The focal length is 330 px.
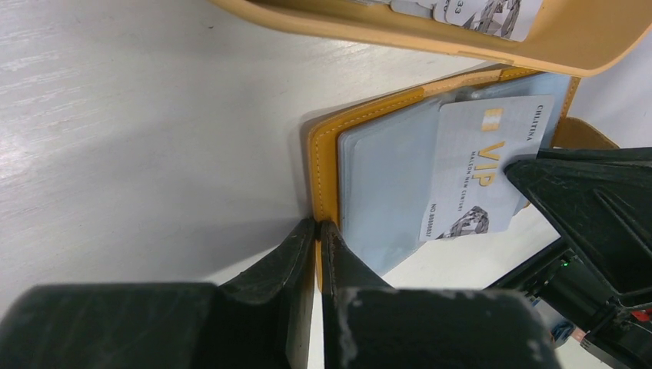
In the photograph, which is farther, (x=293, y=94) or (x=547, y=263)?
(x=547, y=263)

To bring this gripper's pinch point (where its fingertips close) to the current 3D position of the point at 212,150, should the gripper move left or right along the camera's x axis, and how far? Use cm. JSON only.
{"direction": "left", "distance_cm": 3.4}

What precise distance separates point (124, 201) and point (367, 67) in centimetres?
9.3

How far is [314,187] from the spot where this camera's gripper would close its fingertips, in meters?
0.022

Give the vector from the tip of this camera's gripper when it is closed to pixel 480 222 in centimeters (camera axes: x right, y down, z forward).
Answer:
(9.2, 0.3, 4.4)

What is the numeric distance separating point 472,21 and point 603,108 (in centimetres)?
19.4

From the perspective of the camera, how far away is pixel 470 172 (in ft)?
0.554

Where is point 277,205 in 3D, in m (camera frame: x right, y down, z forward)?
(-0.022, 0.007, 0.134)

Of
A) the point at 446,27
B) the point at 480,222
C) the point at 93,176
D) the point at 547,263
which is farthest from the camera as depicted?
the point at 547,263

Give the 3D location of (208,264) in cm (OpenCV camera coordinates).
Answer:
(-4.8, 3.0, 13.2)

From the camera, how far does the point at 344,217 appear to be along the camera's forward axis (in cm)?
14.5

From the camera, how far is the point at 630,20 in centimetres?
12.8

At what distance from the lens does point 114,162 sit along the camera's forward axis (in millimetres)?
95

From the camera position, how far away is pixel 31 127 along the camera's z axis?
0.082 meters

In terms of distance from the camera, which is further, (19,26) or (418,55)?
(418,55)

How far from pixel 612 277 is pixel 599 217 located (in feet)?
0.104

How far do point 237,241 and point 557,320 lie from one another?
537 millimetres

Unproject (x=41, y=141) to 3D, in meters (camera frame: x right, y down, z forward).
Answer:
(-0.074, -0.012, 0.084)

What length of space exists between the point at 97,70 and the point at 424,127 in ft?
0.380

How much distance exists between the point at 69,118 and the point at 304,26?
0.066 metres

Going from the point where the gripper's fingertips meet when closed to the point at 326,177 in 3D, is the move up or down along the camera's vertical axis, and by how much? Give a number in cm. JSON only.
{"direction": "up", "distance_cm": 2.1}

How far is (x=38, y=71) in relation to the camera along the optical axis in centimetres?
7.7

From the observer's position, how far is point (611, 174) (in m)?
0.147

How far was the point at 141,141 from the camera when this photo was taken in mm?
96

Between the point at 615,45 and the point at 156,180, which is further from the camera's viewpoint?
the point at 615,45

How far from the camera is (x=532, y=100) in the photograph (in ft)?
0.502

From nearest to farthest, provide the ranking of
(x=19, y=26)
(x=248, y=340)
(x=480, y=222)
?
1. (x=248, y=340)
2. (x=19, y=26)
3. (x=480, y=222)
